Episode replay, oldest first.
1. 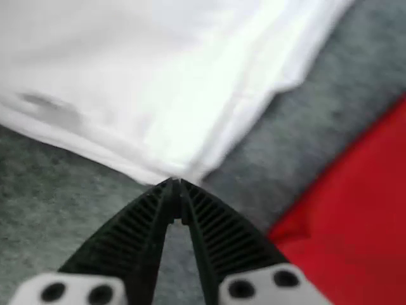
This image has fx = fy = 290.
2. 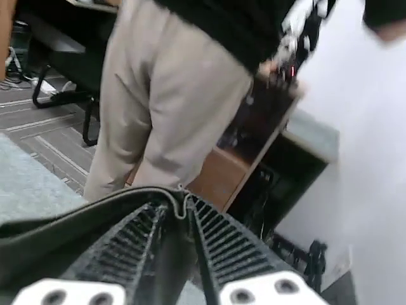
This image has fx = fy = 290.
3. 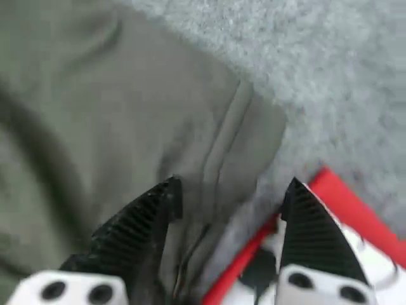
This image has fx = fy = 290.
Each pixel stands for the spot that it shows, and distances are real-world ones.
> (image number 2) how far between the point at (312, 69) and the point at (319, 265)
1.022 metres.
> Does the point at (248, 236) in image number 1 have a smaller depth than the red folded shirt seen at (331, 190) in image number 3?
Yep.
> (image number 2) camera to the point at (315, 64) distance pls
1.398 metres.
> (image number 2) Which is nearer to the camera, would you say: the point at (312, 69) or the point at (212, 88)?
The point at (212, 88).
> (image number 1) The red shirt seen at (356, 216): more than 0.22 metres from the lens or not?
Nope.
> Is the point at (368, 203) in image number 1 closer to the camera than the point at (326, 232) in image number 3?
Nope.
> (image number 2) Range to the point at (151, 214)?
0.114 metres.
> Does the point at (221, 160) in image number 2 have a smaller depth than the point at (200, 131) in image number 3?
Nope.
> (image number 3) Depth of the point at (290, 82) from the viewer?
0.143 metres.
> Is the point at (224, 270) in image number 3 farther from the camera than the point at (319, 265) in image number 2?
Nope.
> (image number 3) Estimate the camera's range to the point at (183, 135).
0.148 metres.
